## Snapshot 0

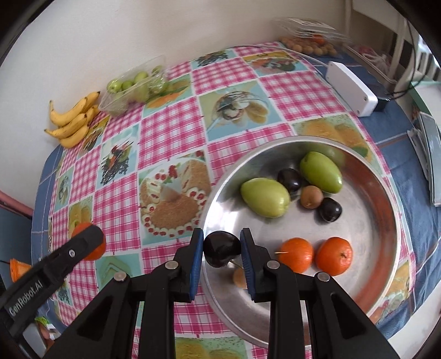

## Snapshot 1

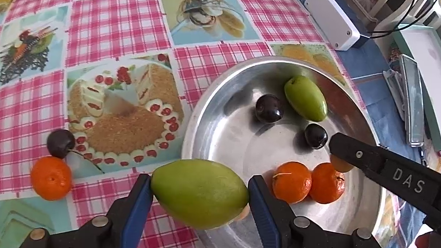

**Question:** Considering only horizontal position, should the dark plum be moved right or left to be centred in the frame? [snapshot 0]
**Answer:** Left.

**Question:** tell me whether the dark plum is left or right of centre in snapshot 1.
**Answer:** Left.

